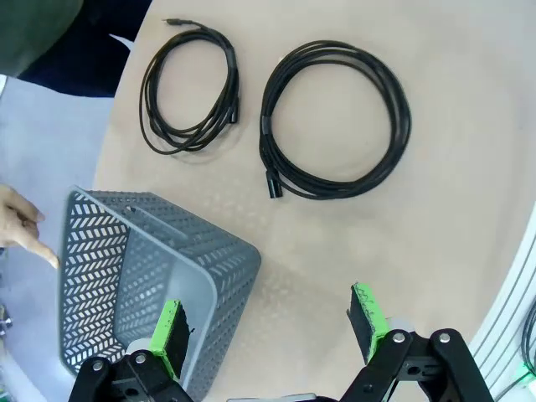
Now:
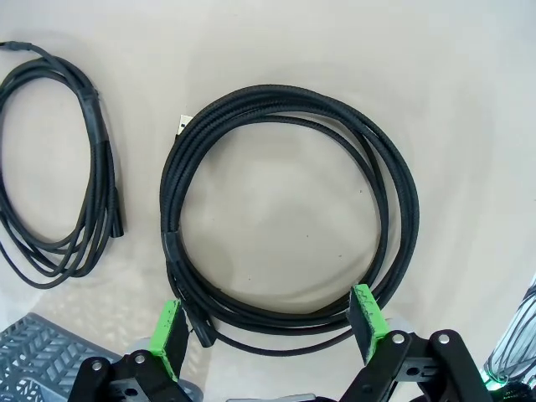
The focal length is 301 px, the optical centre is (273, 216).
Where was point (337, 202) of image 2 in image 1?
[363, 108]
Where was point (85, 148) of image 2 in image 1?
[221, 77]
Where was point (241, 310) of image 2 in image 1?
[301, 173]
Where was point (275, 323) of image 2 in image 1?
[322, 184]
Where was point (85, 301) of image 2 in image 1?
[196, 174]
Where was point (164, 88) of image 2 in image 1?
[271, 48]
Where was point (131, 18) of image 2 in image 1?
[255, 13]
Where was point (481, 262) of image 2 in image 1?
[476, 166]
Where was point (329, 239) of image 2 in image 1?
[359, 131]
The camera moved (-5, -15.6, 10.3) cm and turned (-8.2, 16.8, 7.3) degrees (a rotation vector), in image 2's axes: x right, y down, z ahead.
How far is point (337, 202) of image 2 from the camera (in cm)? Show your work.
Match in image 1: (363, 108)
Lens distortion: too large to triangulate
Depth by eye ≈ 19.2 cm
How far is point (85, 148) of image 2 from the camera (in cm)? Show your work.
Match in image 1: (221, 77)
Lens distortion: too large to triangulate
Depth by eye ≈ 18.0 cm
